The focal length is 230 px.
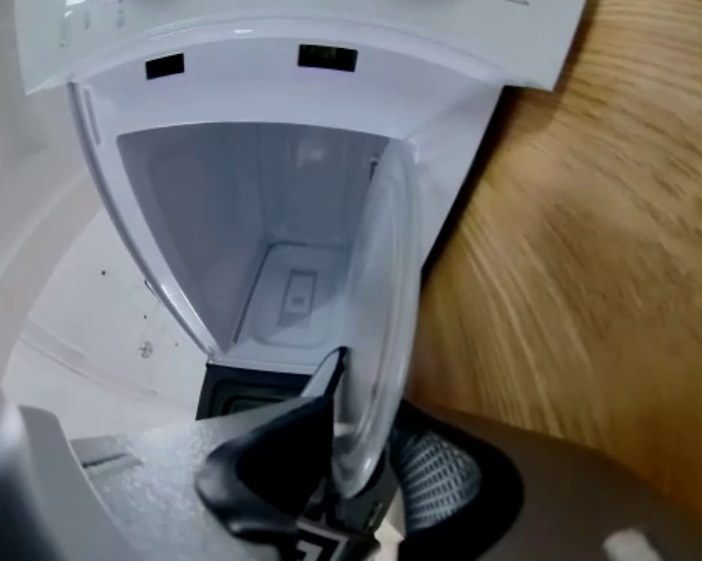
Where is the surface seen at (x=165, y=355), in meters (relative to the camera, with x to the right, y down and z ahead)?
(-2.795, 1.101, 2.774)

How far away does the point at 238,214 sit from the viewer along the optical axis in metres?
0.32

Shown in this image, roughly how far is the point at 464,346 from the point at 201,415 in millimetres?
325

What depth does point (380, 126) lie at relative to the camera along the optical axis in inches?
3.74

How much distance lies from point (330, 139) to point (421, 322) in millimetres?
300

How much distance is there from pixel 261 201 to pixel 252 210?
1.18 inches

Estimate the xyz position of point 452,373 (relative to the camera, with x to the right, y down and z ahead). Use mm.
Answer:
(69, 64, 139)

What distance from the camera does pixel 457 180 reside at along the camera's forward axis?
0.374ft

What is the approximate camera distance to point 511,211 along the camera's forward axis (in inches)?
3.91

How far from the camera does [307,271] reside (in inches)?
17.52

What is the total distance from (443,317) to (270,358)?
246mm

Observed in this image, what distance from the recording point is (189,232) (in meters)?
0.19

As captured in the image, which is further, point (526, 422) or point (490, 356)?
point (490, 356)

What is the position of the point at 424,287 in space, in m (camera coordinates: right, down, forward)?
(0.067, 0.007, 0.201)

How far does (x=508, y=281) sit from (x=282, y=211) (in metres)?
0.40

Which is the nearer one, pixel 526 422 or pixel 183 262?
pixel 526 422

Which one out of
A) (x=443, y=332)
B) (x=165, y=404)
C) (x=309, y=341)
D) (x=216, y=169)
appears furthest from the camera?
(x=165, y=404)

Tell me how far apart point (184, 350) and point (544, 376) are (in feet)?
13.39

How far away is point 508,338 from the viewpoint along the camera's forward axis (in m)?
0.10

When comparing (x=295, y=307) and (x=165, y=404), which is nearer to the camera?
(x=295, y=307)

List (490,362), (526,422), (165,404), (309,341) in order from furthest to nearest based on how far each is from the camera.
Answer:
(165,404) → (309,341) → (490,362) → (526,422)

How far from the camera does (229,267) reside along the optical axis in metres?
0.30

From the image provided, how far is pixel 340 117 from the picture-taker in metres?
0.09
